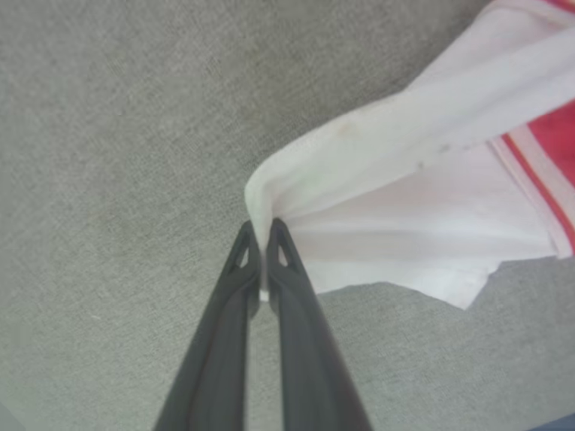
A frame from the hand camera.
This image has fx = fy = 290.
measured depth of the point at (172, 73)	0.123 m.
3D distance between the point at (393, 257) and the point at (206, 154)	0.099 m.
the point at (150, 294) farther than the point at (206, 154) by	0.028 m.
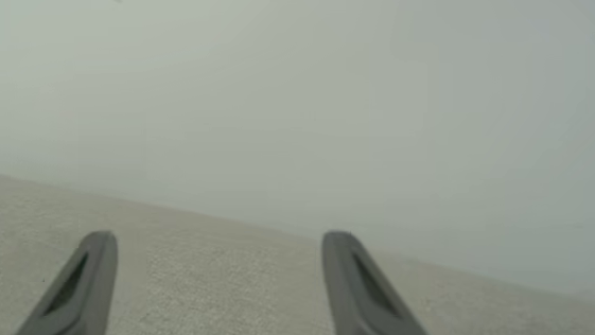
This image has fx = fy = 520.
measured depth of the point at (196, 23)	0.563 m.
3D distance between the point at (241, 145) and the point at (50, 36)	0.287 m.
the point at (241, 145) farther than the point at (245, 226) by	0.158 m.
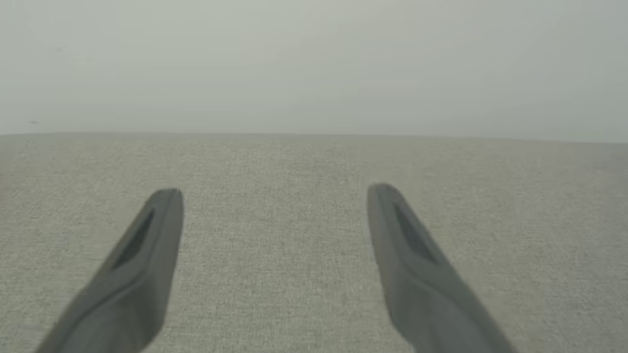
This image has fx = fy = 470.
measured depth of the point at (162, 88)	0.651 m.
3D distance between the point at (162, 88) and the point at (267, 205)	0.377 m.
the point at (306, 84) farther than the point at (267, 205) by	0.296 m.
